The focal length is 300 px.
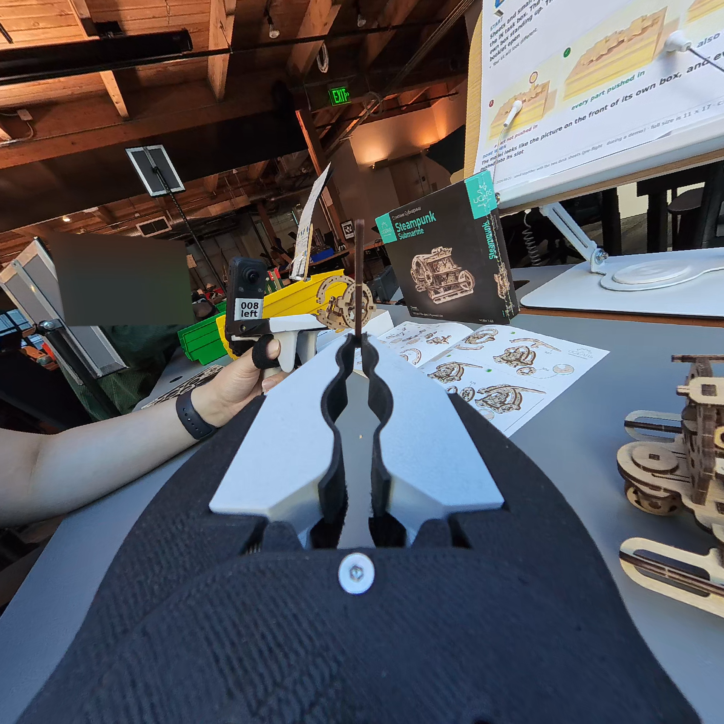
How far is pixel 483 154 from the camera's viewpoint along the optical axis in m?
0.368

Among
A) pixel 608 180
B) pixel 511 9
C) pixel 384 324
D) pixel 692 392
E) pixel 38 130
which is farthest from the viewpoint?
pixel 38 130

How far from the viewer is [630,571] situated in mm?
118

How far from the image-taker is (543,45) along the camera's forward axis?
0.963ft

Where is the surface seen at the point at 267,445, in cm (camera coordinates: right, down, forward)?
(-2.4, 2.1, 7.8)

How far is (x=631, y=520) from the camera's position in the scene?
5.72 inches

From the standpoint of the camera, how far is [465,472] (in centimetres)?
7.1

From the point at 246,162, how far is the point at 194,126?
74.7cm

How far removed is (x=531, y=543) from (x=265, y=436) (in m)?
0.064

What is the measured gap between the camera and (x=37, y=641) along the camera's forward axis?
211 mm

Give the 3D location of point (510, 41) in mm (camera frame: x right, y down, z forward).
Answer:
(157, -340, 322)

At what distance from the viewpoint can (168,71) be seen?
380.6 centimetres

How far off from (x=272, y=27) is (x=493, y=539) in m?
5.277

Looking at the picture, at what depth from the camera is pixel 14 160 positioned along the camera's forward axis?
358.9cm

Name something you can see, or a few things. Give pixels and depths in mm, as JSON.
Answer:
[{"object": "printed sheet", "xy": [603, 86], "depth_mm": 256}, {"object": "dark model box", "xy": [446, 258], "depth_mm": 391}]

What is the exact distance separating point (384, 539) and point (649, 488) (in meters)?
0.132

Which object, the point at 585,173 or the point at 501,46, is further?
the point at 501,46
